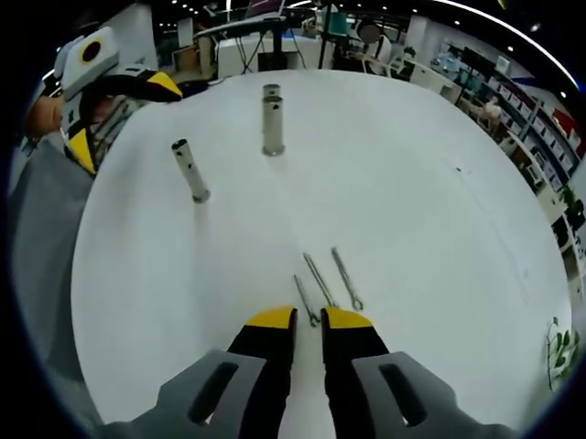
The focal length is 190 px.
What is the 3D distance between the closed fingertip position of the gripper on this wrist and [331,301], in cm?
1.9

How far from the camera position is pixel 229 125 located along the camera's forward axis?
24.0cm

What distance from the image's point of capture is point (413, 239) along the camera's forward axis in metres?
0.16

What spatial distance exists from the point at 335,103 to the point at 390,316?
33.8 cm

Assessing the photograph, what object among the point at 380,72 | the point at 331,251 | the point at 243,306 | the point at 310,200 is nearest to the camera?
the point at 243,306

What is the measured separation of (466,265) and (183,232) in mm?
282

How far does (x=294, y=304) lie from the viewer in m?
0.13

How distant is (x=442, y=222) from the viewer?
0.17m

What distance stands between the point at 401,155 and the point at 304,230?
0.604 feet

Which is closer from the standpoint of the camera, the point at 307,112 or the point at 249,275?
the point at 249,275

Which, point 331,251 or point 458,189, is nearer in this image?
point 331,251

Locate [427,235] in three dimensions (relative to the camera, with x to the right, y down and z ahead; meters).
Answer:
(0.125, 0.012, 0.165)

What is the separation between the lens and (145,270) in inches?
4.91

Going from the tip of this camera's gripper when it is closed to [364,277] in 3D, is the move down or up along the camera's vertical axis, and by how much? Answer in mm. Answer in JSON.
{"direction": "up", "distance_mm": 20}

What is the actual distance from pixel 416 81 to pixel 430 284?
140.75 inches

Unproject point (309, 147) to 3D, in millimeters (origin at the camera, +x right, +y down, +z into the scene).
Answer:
(10, -90, 218)

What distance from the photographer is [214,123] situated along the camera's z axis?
0.804 ft

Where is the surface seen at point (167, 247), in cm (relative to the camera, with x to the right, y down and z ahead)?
(-11.7, 2.1, 13.9)

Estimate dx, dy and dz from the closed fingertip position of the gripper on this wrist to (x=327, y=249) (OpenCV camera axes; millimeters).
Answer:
(16, -42, 25)

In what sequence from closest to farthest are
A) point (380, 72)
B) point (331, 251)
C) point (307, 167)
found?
point (331, 251) → point (307, 167) → point (380, 72)

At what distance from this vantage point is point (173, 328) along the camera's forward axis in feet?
0.34

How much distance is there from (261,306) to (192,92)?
0.47 meters

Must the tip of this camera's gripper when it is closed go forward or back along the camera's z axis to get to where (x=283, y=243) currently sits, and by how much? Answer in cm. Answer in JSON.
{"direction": "forward", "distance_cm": 2.5}

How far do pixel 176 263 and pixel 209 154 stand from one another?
0.449ft

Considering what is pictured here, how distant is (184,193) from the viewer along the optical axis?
0.17 metres

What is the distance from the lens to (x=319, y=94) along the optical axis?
321mm

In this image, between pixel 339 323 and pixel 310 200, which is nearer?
pixel 339 323
